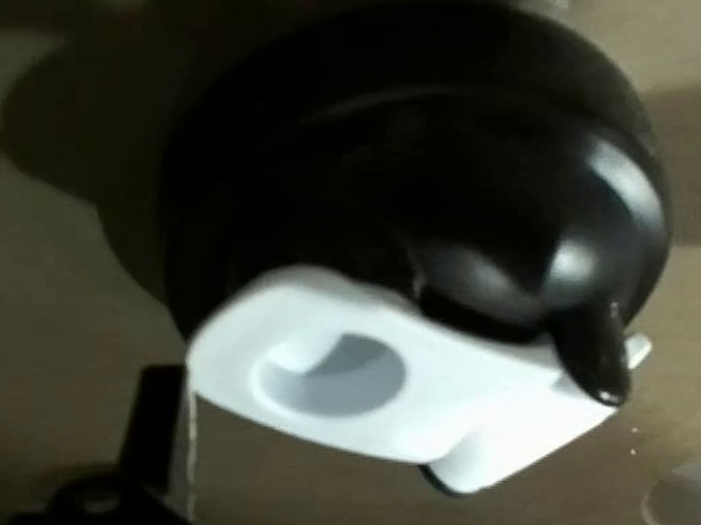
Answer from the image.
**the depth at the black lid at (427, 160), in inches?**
Roughly 6.1 in

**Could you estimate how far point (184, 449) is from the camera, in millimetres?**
Roughly 133 mm

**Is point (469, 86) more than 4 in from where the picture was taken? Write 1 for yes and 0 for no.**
1

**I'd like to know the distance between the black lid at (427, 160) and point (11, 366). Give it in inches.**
Roughly 4.9 in

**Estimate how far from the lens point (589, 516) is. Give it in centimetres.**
Roughly 31.5 cm

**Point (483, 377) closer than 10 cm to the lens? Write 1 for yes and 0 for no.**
0

